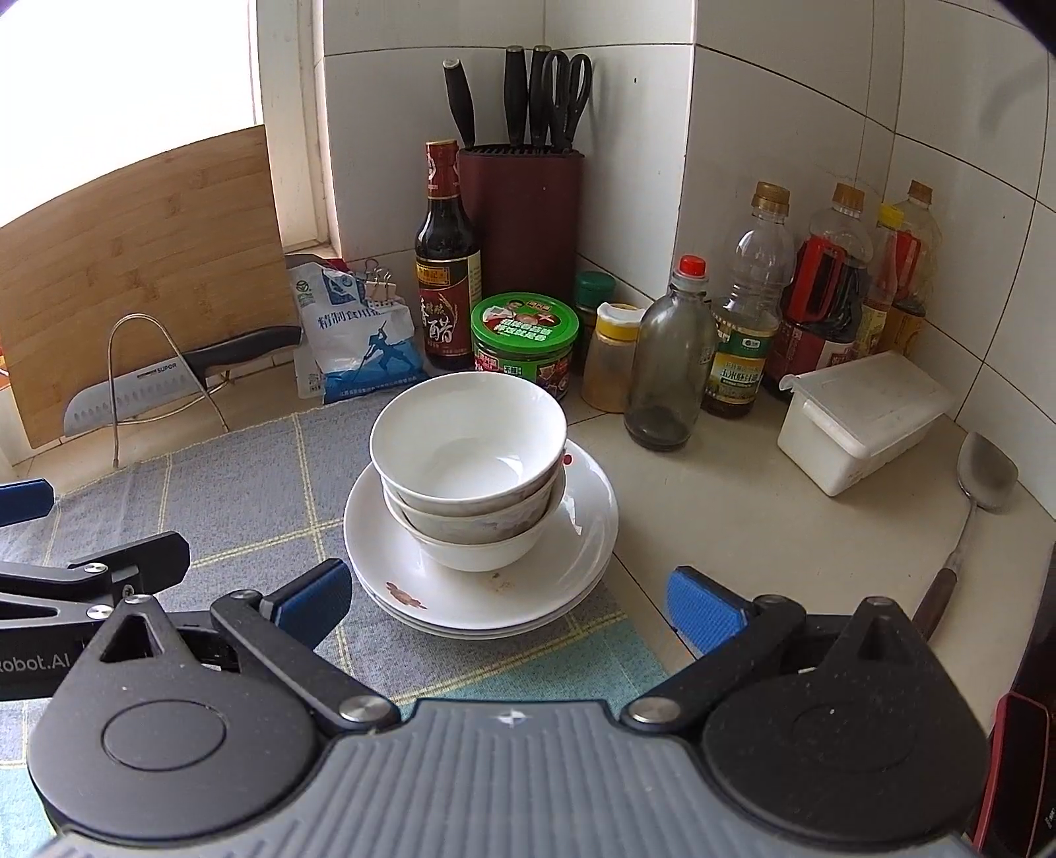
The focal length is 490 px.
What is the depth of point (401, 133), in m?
0.45
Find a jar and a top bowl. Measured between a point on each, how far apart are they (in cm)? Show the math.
Jar: at (522, 332), depth ≈ 44.1 cm
Top bowl: at (463, 442), depth ≈ 31.5 cm
Difference across the image ≈ 11.1 cm
Depth difference = 44.1 - 31.5 = 12.6 cm
Distance = √(difference across the image² + depth difference²) = √(11.1² + 12.6²) = 16.8 cm
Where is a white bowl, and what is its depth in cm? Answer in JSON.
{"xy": [467, 558], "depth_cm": 27.5}
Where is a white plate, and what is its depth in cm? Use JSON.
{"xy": [552, 576], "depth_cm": 30.9}
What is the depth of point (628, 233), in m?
0.44
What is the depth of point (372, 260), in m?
0.53
